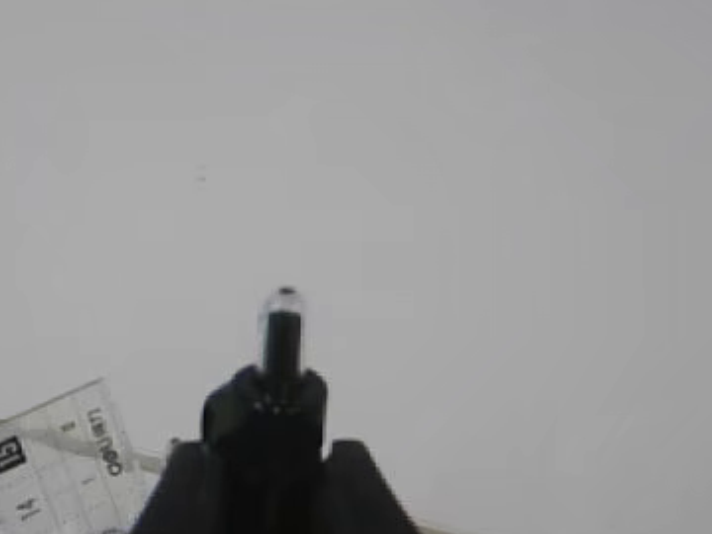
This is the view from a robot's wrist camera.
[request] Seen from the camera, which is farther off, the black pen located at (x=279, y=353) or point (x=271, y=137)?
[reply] Point (x=271, y=137) is the farther one.
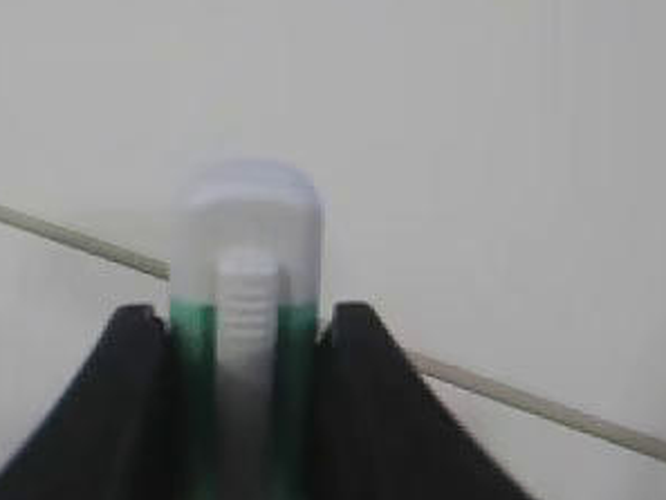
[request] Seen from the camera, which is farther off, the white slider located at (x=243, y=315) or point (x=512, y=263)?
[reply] Point (x=512, y=263) is the farther one.
